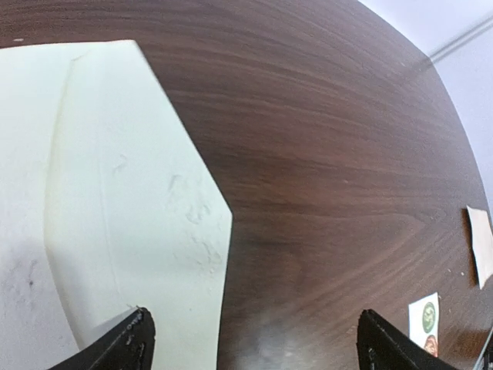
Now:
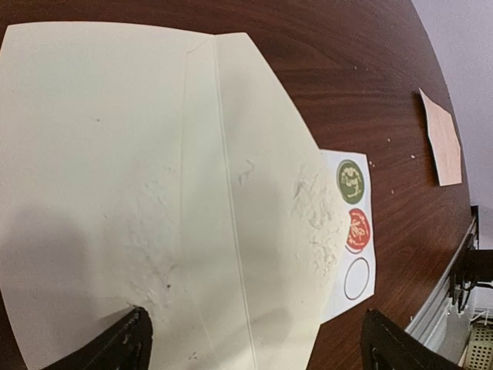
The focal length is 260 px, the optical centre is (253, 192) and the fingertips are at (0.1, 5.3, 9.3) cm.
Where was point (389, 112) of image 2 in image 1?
[449, 245]
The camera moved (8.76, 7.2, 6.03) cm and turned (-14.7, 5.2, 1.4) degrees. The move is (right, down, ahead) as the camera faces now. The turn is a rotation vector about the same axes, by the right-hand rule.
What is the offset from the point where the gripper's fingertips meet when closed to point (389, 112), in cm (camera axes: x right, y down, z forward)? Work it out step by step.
Same point in image 1: (449, 245)
Lens distortion: too large to triangulate
Estimated depth ~ 23.2 cm
Right of the camera ~ 13.9 cm
Down from the camera ~ -8.2 cm
Offset = (right, down, depth) - fingertips = (13.9, -8.2, 23.2) - (0.1, 5.3, 9.3) = (13.8, -13.5, 13.9) cm
Between the fingers? no
